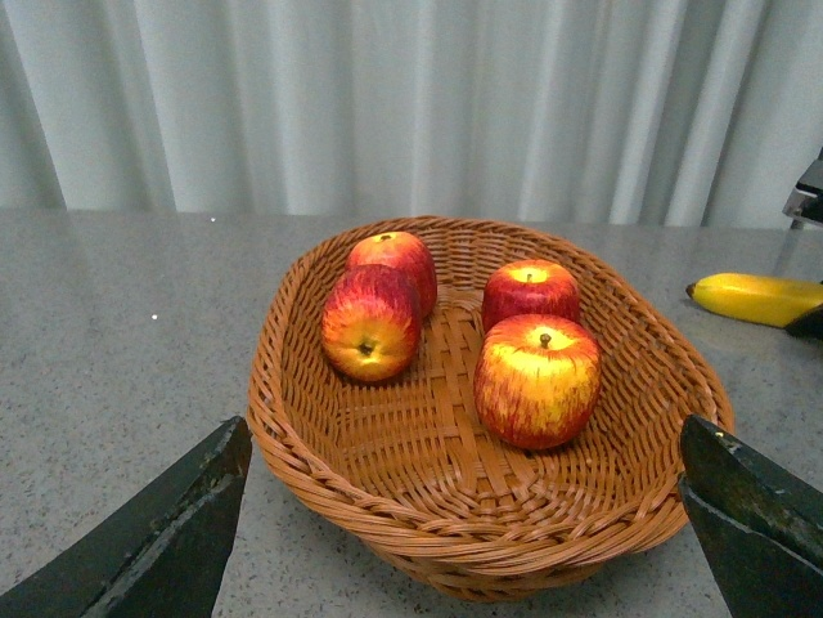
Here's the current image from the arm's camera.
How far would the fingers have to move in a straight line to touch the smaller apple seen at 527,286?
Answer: Estimated at 0.245 m.
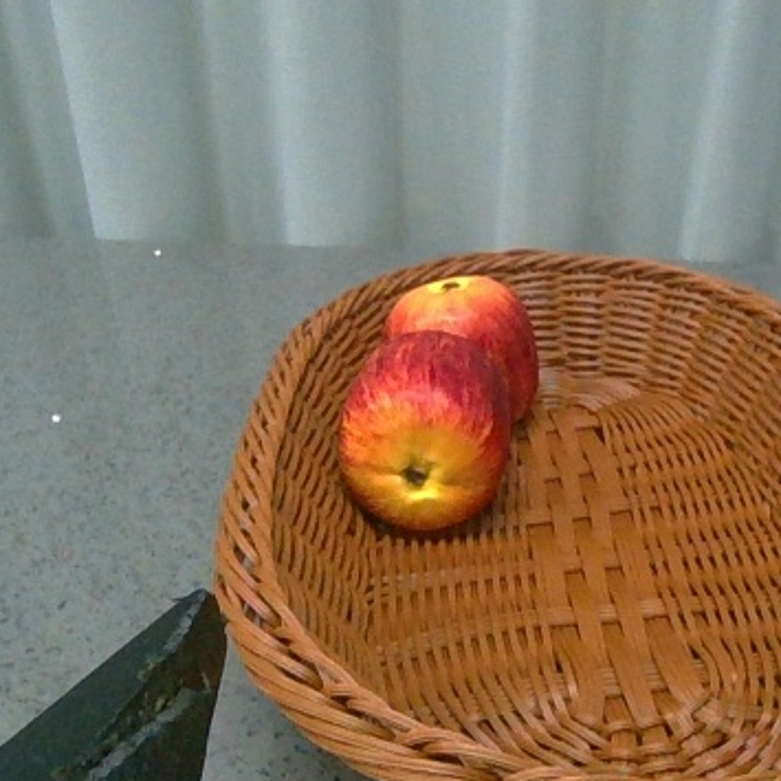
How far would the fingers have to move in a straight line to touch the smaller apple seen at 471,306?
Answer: Estimated at 0.282 m.
